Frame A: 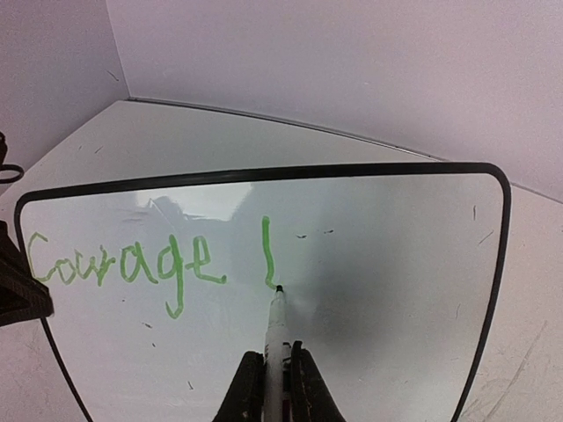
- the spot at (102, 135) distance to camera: 564 mm
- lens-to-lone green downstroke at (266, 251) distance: 140 mm
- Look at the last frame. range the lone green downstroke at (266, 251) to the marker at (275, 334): 45 mm
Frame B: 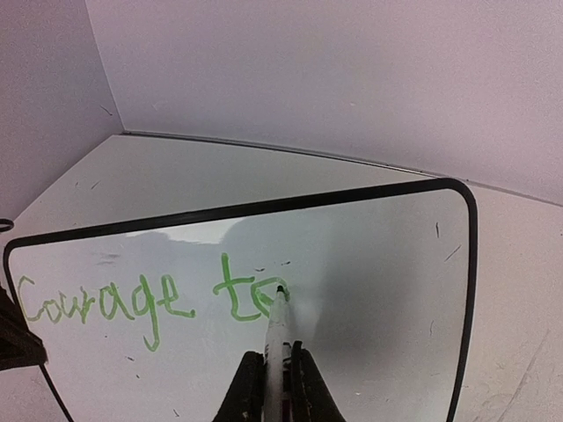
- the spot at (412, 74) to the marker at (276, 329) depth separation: 295 mm
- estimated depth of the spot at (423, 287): 139 mm
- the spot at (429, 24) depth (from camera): 340 mm
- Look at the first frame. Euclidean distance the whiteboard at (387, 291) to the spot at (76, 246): 167 mm
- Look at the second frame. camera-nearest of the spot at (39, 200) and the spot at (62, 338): the spot at (62, 338)
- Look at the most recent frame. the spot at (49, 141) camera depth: 558 mm
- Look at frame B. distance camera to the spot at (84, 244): 139 mm
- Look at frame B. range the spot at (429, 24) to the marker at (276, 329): 450 mm
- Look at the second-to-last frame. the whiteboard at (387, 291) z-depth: 144 mm
